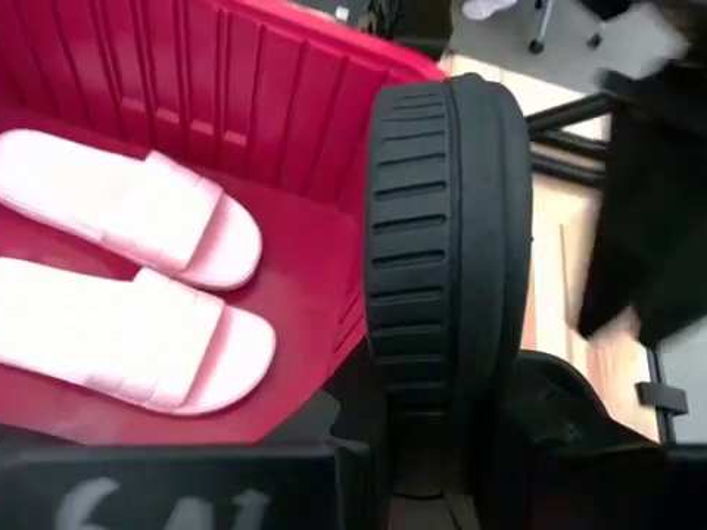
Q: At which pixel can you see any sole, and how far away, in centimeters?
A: (442, 252), 7.1 cm
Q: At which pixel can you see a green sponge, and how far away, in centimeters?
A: I can't see the green sponge here.
